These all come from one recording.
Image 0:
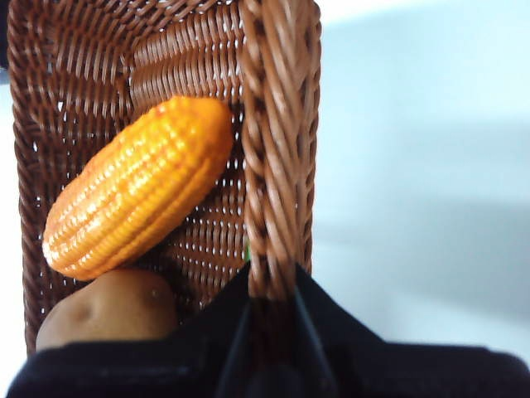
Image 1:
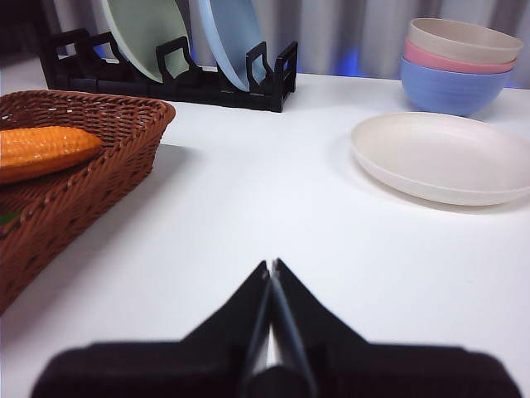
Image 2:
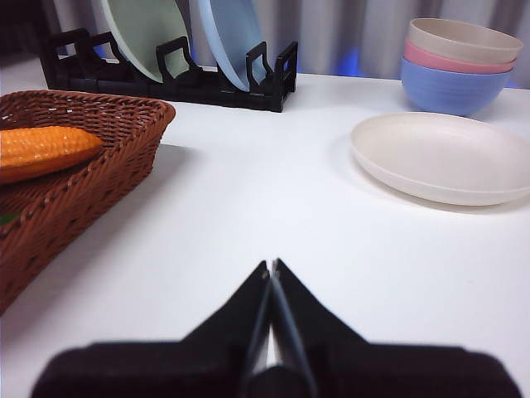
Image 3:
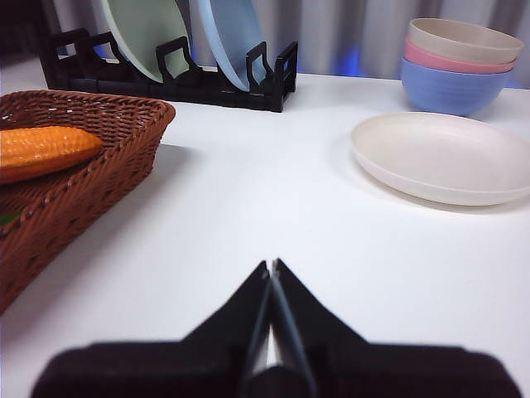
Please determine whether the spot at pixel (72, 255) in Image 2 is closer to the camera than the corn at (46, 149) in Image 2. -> Yes.
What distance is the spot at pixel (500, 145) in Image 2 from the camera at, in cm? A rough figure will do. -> Approx. 44 cm.
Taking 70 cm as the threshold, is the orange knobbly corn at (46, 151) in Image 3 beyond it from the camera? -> No.
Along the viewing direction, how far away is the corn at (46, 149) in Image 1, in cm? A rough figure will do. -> Approx. 34 cm.
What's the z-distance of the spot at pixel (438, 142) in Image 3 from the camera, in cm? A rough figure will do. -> Approx. 47 cm.
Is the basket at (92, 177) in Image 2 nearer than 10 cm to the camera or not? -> No.
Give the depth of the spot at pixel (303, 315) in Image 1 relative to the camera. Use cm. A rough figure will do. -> Approx. 9 cm.
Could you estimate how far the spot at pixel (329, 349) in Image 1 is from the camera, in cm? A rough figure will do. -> Approx. 6 cm.
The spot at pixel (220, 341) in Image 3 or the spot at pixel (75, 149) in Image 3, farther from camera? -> The spot at pixel (75, 149) in Image 3.
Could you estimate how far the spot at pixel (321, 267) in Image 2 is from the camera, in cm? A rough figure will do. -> Approx. 29 cm.
